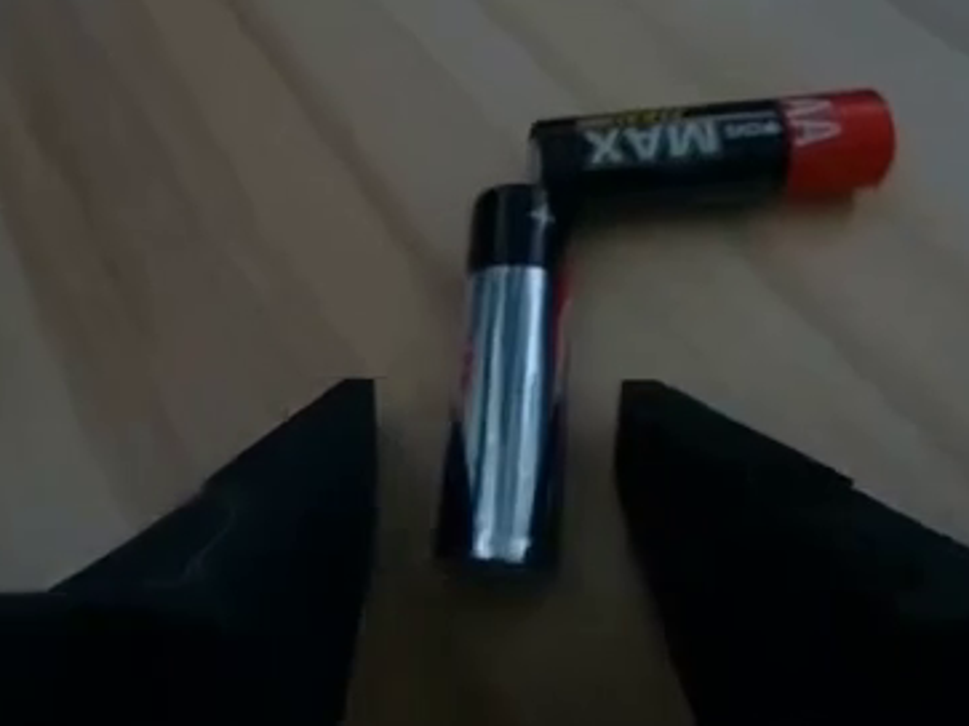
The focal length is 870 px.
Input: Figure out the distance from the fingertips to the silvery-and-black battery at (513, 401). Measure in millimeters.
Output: 9
